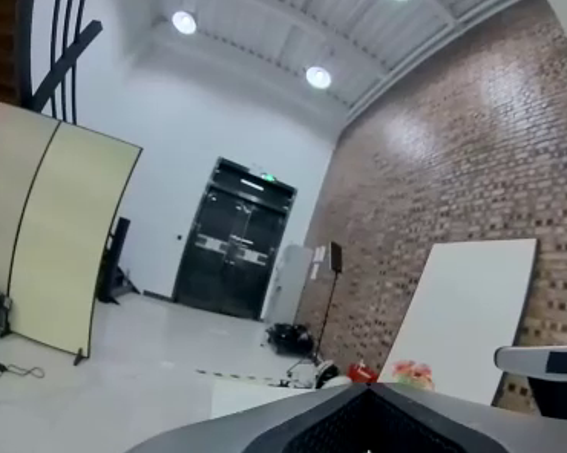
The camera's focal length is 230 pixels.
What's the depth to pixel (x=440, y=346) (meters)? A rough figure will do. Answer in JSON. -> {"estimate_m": 1.10}
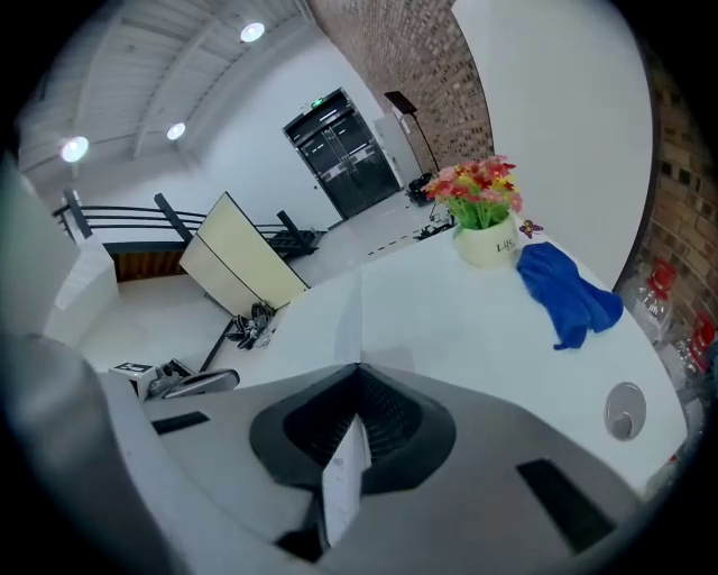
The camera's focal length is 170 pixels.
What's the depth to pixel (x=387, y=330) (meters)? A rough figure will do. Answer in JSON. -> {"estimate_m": 0.30}
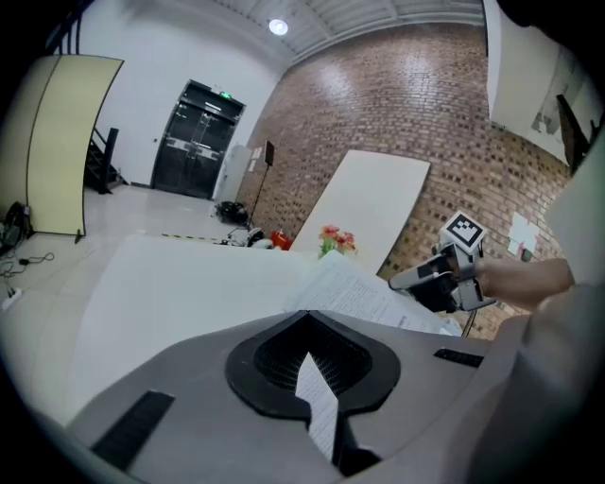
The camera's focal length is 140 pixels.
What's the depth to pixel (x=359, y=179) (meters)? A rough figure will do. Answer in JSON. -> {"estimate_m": 1.27}
